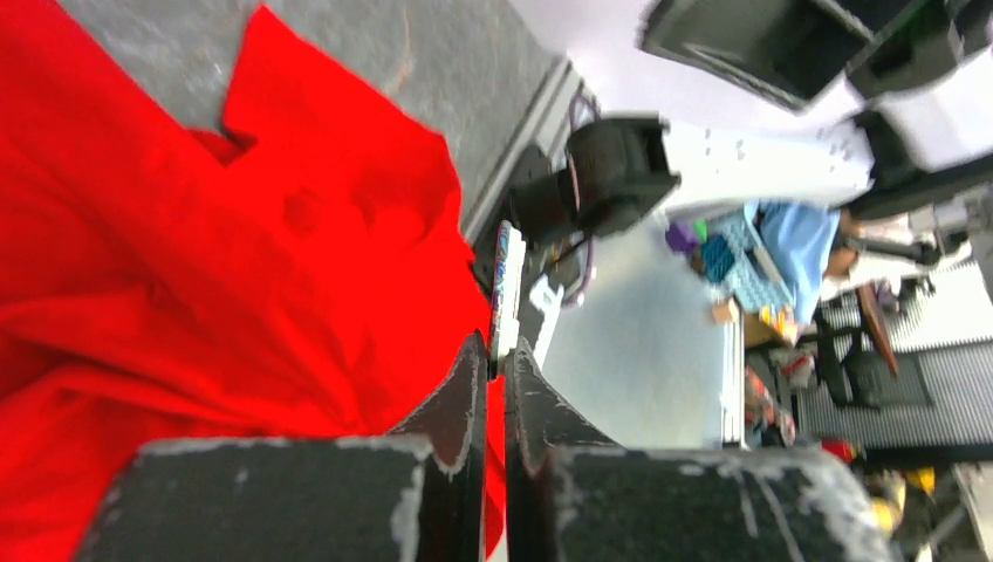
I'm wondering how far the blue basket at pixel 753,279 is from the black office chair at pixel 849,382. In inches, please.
125.5
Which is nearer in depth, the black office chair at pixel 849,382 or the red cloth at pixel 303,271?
red cloth
